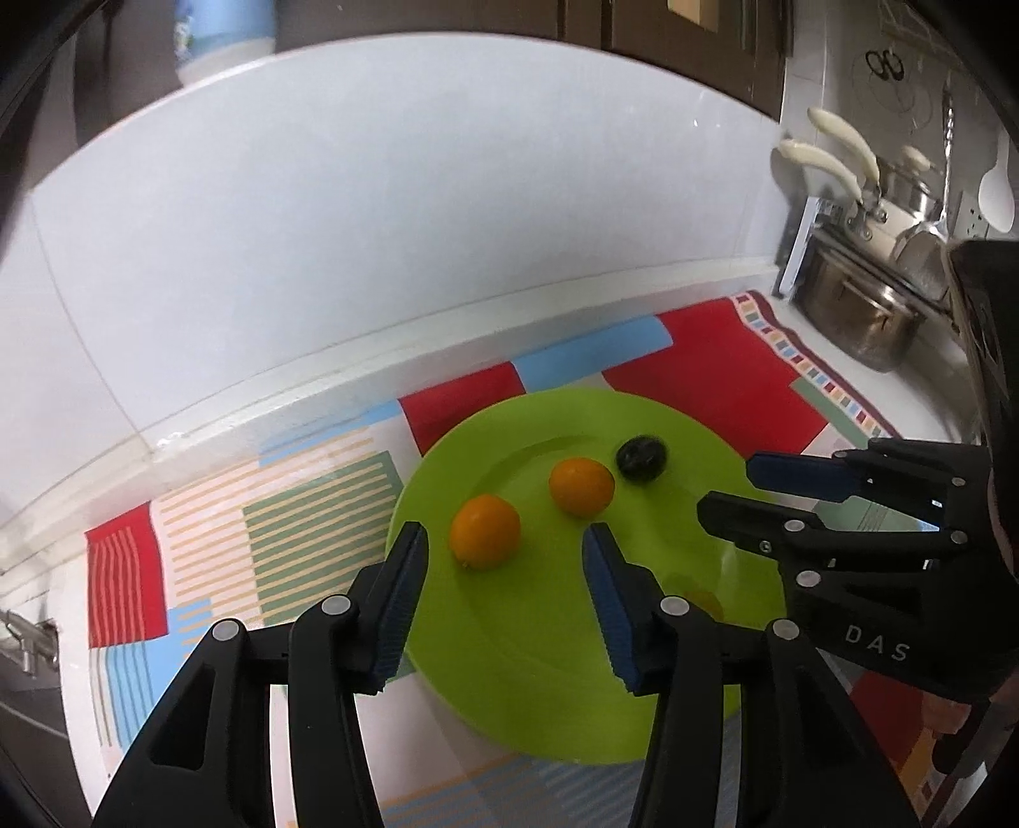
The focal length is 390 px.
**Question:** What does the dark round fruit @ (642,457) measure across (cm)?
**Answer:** around 3.2 cm

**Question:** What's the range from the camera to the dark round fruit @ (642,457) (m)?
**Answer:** around 0.216 m

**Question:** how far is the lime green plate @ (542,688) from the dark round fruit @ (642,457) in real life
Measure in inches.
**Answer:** around 5.4 in

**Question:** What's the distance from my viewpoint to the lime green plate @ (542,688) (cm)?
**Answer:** around 14.3 cm

